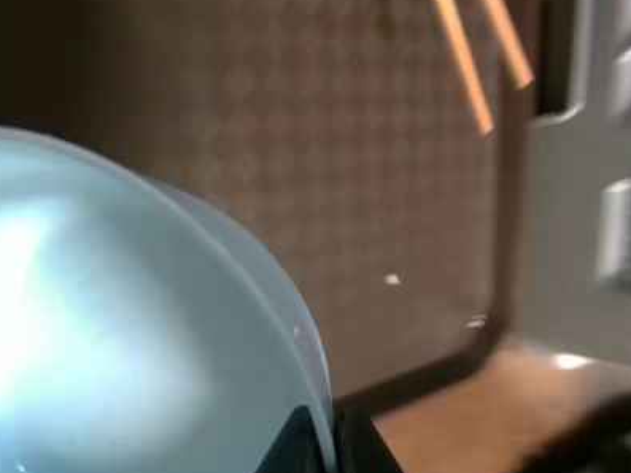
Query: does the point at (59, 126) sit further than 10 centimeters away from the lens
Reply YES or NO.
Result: YES
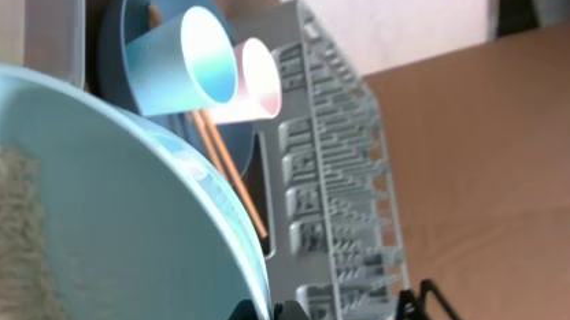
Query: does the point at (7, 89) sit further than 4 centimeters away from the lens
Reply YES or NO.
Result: YES
